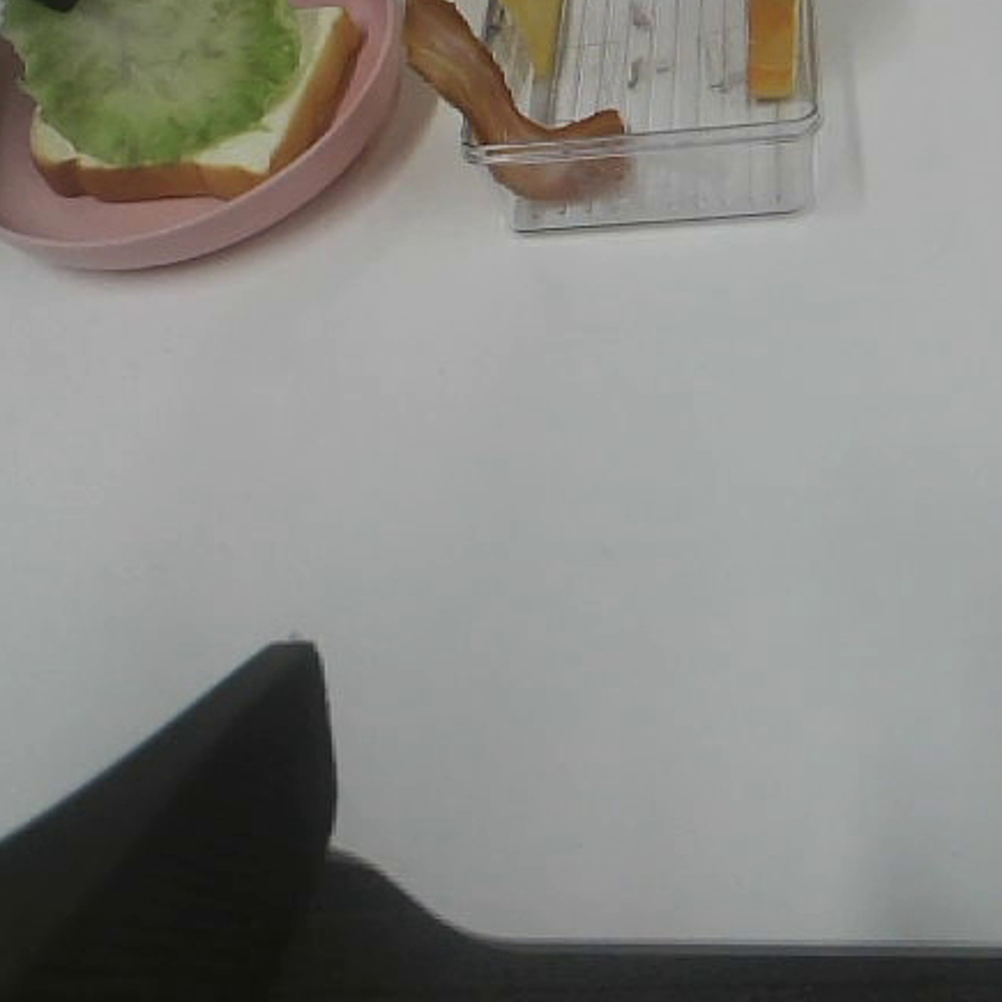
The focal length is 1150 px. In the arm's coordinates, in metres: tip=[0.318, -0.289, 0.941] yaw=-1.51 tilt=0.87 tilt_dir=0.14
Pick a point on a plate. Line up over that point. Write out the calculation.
Plate: pixel (160, 231)
Where the gripper would land: (704, 909)
Offset right in the picture ≈ -0.205 m
Offset up in the picture ≈ 0.244 m
Picture right, in the arm's axes = (cos(yaw), sin(yaw)) = (cos(-1.51), sin(-1.51)) = (0.061, -0.998)
Picture up, in the arm's axes = (-sin(yaw), cos(yaw)) = (0.998, 0.061)
Move = offset right × picture right + offset up × picture up = -0.205 × (0.061, -0.998) + 0.244 × (0.998, 0.061) = (0.231, 0.219) m
Target = tip + move = (0.318, -0.289) + (0.231, 0.219) = (0.549, -0.070) m
Distance to move = √(0.231² + 0.219²) = 0.318 m
Lined up to begin with (within 0.02 m)? 0.318 ≥ 0.02, so no
